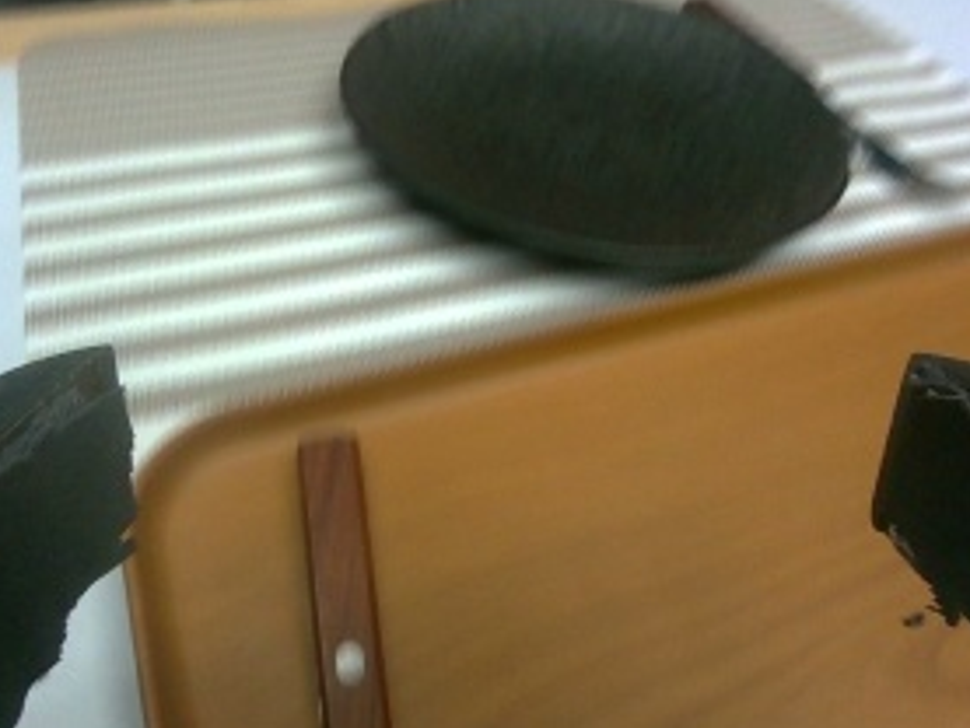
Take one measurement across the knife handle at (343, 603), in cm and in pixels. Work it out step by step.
Physical span ≈ 1.4 cm
Endpoints: (311, 607), (374, 601)
Span in pixels = sqrt((374 - 311)^2 + (607 - 601)^2) = 63 px
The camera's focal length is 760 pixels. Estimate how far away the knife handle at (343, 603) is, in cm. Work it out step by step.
Depth = focal length * physical span / span in pixels = 760 * 1.4 / 63 = 16.9 cm
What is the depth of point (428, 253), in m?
0.273
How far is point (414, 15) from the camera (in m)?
0.352
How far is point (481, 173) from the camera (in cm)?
28.8
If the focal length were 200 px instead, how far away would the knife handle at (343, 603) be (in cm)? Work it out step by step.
Depth = focal length * physical span / span in pixels = 200 * 1.4 / 63 = 4.4 cm
